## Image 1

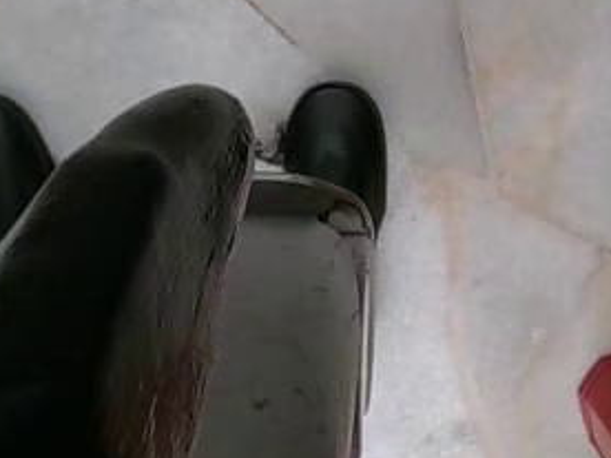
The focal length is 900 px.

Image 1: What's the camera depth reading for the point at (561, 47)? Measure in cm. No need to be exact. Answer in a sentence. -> I'd say 59 cm.
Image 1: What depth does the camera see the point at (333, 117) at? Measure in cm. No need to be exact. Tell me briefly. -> Roughly 59 cm from the viewpoint.
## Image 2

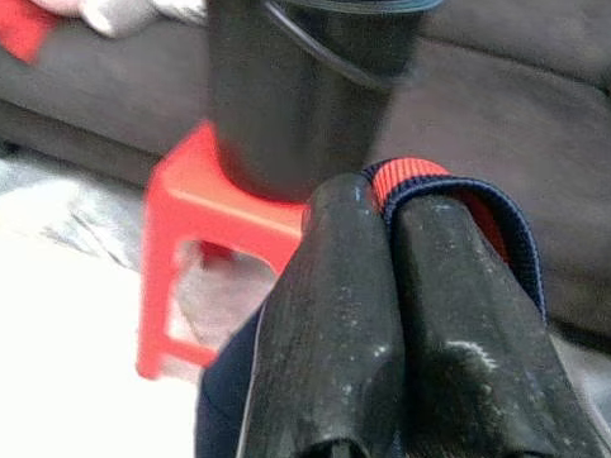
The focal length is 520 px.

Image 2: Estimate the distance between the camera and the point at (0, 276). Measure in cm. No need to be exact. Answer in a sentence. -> Its depth is about 106 cm.
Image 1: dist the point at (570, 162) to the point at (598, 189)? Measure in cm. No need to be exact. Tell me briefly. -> Straight line: 3 cm.
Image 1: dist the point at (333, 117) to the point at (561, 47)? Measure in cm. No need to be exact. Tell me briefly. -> About 16 cm apart.
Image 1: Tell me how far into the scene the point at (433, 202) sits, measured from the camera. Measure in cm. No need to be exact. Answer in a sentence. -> Its depth is about 62 cm.
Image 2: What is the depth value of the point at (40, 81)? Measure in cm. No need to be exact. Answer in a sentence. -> I'd say 102 cm.
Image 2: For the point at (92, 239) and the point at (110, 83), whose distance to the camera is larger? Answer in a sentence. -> It's the point at (92, 239).
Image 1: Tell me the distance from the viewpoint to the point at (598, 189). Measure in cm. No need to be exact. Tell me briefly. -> Somewhere near 61 cm.
